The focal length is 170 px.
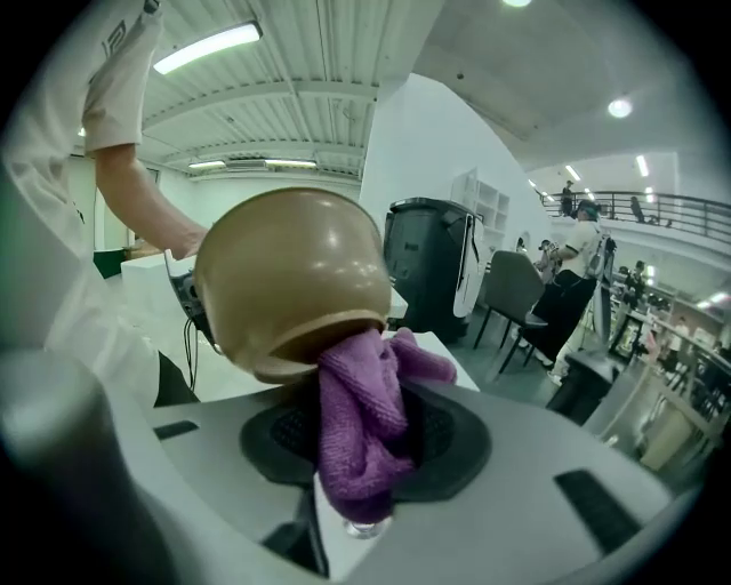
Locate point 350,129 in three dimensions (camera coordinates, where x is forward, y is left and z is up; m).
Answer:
(2.192, 0.250, 2.580)

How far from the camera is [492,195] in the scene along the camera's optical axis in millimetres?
1945

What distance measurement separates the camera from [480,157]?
1.854 m

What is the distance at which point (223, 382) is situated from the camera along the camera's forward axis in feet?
0.686

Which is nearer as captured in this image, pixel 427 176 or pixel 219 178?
pixel 427 176

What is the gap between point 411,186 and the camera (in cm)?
185.8

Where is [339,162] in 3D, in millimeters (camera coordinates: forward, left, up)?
(3294, 569, 2792)

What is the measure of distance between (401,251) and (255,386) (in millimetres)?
1108

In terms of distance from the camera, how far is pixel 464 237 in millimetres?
1025

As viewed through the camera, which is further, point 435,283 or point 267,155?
point 267,155

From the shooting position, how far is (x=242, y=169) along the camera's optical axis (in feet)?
10.349

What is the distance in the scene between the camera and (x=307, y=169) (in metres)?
3.592

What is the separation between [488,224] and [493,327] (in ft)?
4.702

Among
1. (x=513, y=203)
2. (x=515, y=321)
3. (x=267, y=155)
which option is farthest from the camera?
(x=267, y=155)

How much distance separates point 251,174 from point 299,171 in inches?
47.61

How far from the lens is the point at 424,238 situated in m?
1.004

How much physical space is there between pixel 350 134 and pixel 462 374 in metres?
3.479
